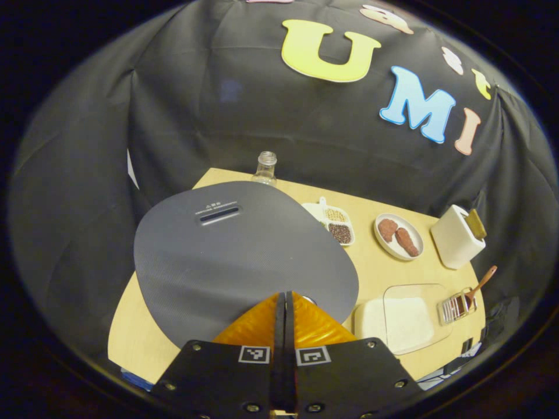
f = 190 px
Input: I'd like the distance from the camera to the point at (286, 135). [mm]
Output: It's 628mm away.
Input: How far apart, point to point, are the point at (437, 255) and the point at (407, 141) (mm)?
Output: About 565mm apart.
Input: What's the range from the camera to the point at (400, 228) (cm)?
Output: Approximately 60cm.
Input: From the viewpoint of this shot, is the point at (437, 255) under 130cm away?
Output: Yes
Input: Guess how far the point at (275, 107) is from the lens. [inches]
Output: Close to 22in.
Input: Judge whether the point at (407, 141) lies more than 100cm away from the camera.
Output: No
